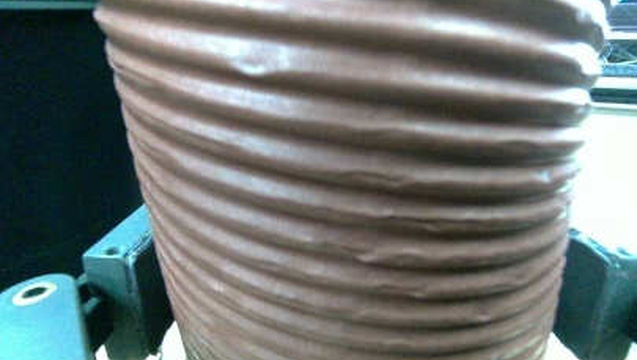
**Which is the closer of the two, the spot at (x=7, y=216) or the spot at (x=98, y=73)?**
the spot at (x=7, y=216)

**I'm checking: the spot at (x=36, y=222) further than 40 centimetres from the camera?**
yes

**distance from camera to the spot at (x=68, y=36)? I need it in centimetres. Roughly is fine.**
89 centimetres

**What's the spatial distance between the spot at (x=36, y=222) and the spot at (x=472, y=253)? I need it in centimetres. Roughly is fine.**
113 centimetres

